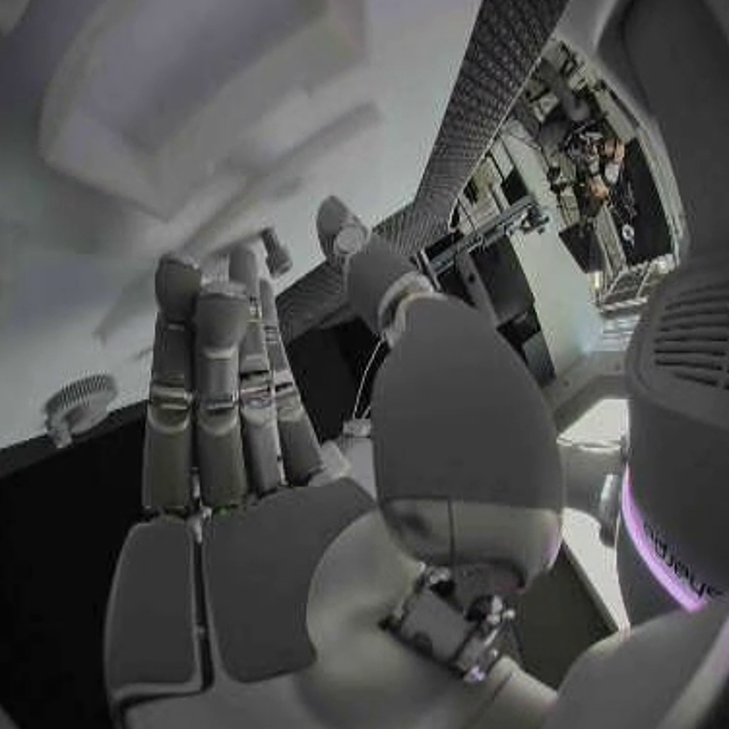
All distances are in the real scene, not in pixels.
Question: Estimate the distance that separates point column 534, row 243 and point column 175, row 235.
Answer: about 3.52 m

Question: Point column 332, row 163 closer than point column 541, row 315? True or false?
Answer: true

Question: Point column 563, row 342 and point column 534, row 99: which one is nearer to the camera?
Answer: point column 534, row 99

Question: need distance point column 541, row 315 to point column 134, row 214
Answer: about 3.74 m

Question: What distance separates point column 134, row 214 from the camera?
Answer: about 0.06 m

